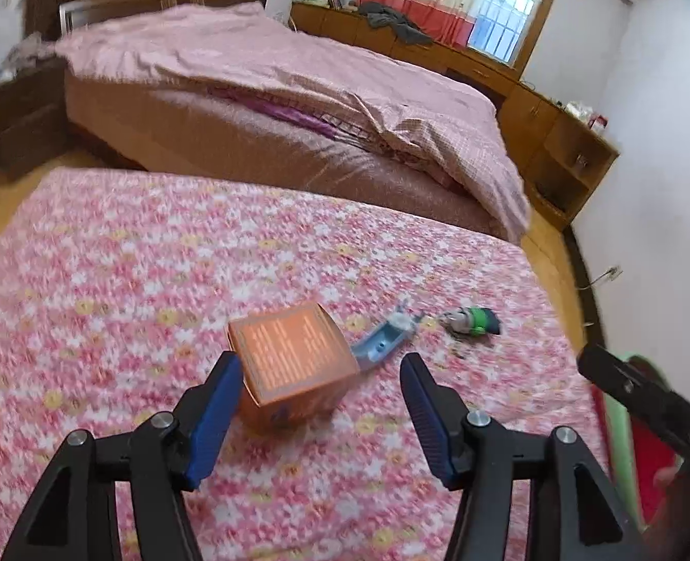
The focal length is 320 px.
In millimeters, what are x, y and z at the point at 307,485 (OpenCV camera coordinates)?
(-17, 102, 133)

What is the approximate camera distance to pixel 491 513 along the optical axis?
0.046 m

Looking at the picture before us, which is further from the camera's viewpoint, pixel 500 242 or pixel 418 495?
pixel 500 242

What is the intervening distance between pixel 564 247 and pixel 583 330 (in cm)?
81.0

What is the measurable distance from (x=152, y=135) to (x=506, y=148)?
270.0 cm

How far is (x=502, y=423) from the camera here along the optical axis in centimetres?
18.6

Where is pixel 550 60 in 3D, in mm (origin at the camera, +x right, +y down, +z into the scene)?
(2019, -2073, 1989)

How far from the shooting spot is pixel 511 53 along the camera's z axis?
226.0cm

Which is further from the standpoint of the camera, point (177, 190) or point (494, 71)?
point (494, 71)

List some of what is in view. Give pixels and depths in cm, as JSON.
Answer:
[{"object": "orange box", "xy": [293, 366], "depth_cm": 12.8}, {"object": "flowered bedspread", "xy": [124, 305], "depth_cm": 16.3}]

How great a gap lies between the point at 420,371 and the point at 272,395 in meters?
0.057

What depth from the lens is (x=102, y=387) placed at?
0.418 feet

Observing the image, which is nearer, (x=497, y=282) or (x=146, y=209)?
(x=146, y=209)

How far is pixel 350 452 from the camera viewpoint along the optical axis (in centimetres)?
15.1

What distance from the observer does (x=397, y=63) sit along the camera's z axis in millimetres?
1556

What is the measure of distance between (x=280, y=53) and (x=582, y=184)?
2.227 metres

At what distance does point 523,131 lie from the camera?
2.195 metres

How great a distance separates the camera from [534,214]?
2020mm
